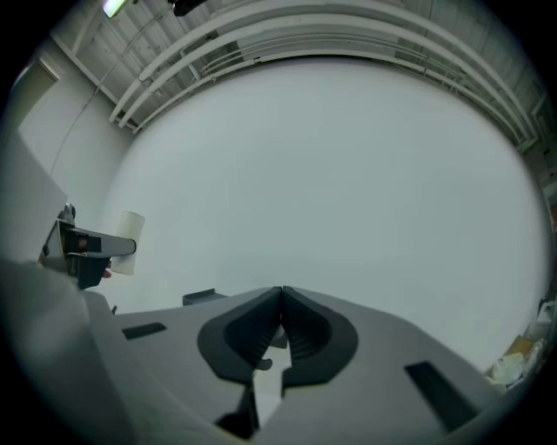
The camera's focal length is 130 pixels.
The picture puts the surface at (216, 136) at a depth of 405 mm.
The Euclidean distance from the surface at (284, 259) to the surface at (196, 149) measures 511 mm.
Seen from the camera, the surface at (291, 215) lies at a depth of 247 mm.
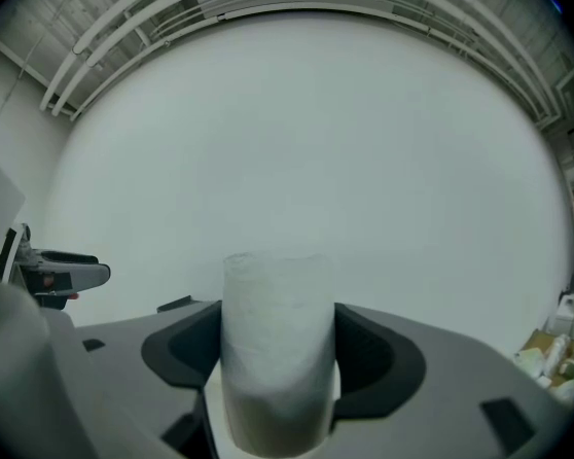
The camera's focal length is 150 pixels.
The picture puts the surface at (322, 133) at a depth of 264 mm.
The Euclidean distance from the surface at (396, 172) to the surface at (280, 248) measures 250 mm.
Seen from the camera, the surface at (396, 172) lies at a depth of 244 mm.
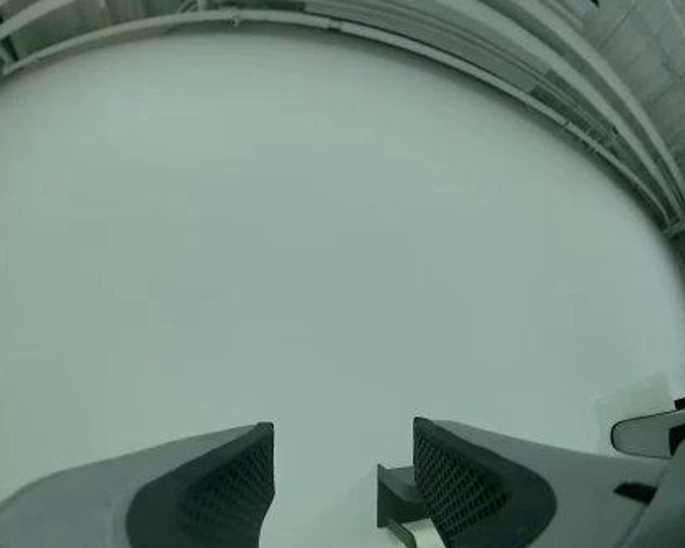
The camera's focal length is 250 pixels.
The picture puts the surface at (140, 186) at a depth of 376 mm.
The Euclidean distance from the surface at (117, 392) to the surface at (520, 215) measures 877 mm.
Seen from the camera, the surface at (146, 141) lies at a depth of 425 mm.
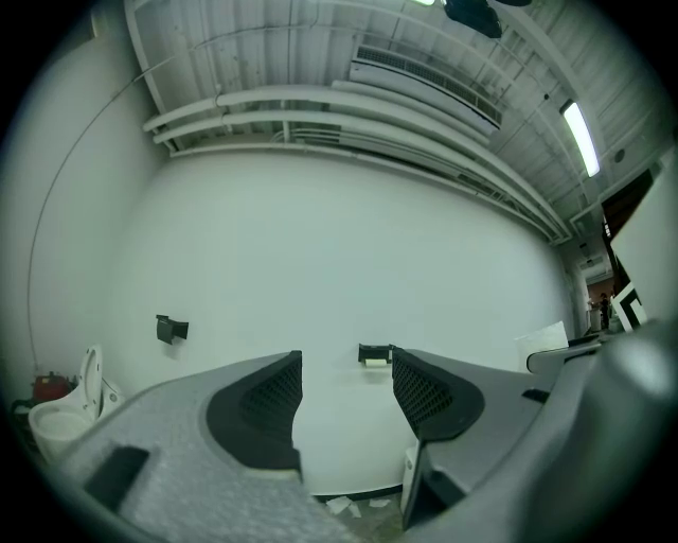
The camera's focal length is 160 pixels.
The picture puts the surface at (441, 334) at a depth of 854 mm.
The Euclidean distance from the surface at (295, 167) to the surface at (310, 325) measures 1162 mm.
Seen from the camera, the surface at (479, 243) lies at a depth of 1165 mm.
